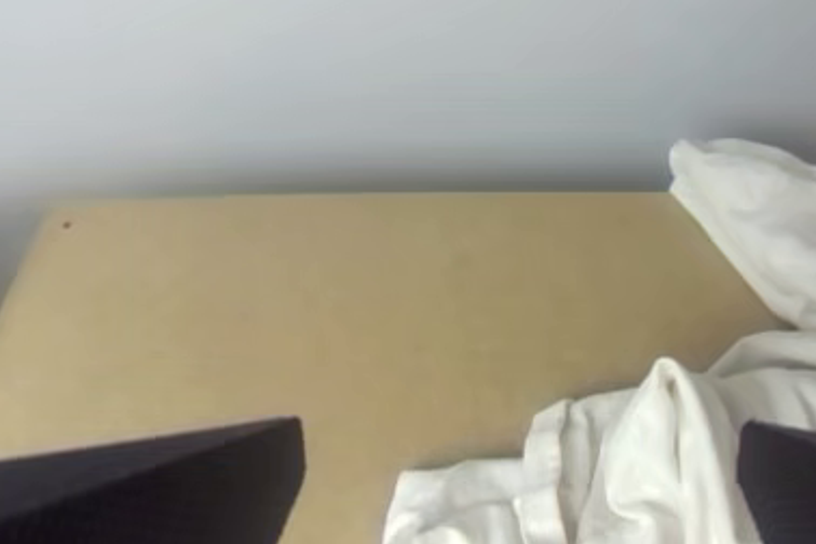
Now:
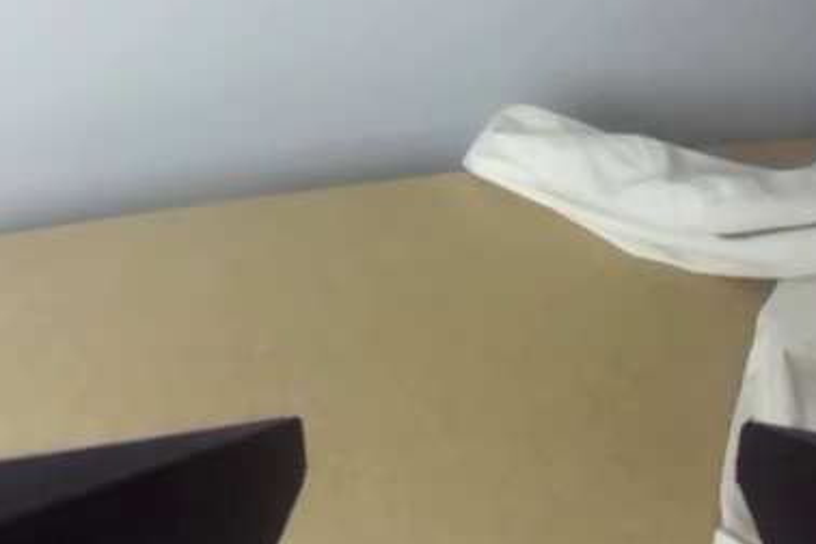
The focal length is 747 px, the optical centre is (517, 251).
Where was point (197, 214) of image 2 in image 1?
[412, 203]
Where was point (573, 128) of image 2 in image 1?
[792, 166]
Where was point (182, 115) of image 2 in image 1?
[394, 99]
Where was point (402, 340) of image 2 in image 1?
[620, 356]
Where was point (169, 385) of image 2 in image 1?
[383, 374]
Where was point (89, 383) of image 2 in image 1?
[297, 361]
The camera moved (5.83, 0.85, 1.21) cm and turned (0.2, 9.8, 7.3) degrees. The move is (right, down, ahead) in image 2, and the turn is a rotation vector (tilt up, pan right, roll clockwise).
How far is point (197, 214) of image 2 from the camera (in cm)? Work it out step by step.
In image 1: (412, 203)
Lens distortion: too large to triangulate
Estimated depth ≈ 48.1 cm
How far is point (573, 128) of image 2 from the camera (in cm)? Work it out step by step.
In image 1: (792, 166)
Lens distortion: too large to triangulate
Estimated depth ≈ 50.6 cm
